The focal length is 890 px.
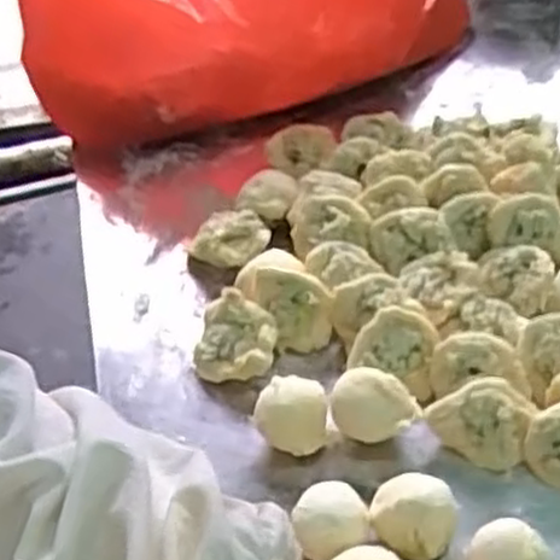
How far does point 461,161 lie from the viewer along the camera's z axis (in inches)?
25.82

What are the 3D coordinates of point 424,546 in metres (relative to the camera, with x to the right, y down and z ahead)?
(0.077, 0.141, 0.456)

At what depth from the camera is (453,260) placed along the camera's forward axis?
59.2 centimetres

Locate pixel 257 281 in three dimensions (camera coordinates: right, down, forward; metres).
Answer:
(-0.014, 0.003, 0.597)

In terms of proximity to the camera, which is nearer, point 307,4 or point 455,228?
point 455,228

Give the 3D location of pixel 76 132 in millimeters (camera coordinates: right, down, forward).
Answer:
(-166, -118, 787)

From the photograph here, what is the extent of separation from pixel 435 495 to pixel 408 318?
136 mm

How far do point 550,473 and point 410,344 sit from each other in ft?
0.388

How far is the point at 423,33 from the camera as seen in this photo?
0.812 meters

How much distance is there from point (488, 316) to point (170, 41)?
327 millimetres

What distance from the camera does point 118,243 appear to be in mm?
717

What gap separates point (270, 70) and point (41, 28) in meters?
0.180

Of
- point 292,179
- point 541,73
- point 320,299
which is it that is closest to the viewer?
point 320,299

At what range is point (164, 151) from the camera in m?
0.765

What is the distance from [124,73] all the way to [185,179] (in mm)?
89

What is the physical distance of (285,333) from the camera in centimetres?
58.7

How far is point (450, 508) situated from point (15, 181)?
1.733 metres

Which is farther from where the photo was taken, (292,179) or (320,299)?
(292,179)

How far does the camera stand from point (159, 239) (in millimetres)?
718

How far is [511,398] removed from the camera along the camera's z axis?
20.15 inches

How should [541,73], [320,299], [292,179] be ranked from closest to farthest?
1. [320,299]
2. [292,179]
3. [541,73]

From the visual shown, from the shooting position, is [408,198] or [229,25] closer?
[408,198]

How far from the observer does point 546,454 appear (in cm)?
50.1
